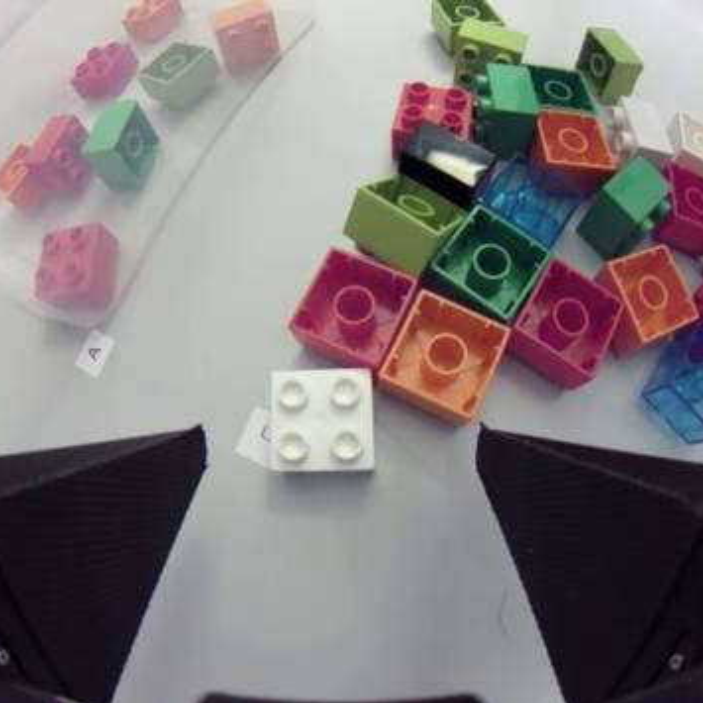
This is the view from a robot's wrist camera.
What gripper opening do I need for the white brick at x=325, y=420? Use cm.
3.2cm.
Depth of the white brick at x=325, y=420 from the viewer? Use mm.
133mm.
